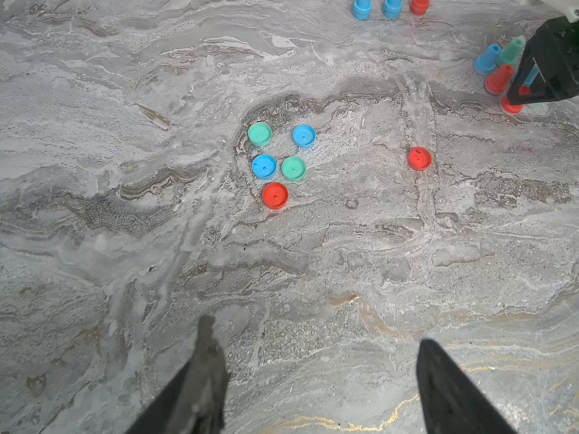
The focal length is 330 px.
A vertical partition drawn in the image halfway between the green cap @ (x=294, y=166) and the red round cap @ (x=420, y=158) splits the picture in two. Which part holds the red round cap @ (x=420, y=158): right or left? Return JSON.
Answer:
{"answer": "right"}
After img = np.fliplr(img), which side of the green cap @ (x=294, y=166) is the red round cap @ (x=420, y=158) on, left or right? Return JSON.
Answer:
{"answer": "left"}
